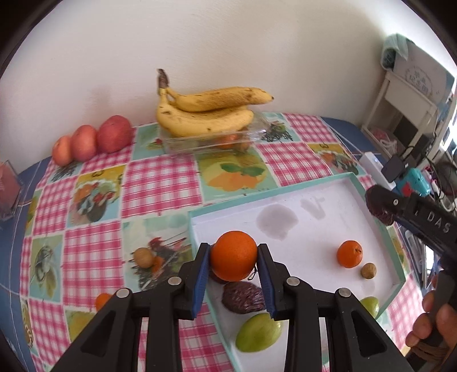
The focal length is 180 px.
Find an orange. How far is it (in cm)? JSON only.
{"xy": [234, 255], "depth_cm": 10.6}
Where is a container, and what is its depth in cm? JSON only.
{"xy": [206, 142], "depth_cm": 25.1}
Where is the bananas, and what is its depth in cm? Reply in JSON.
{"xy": [206, 112], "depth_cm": 28.0}
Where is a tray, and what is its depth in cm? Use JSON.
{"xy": [337, 183], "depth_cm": 27.2}
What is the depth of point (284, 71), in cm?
32.4
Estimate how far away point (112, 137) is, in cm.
25.9
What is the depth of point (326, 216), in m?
0.24
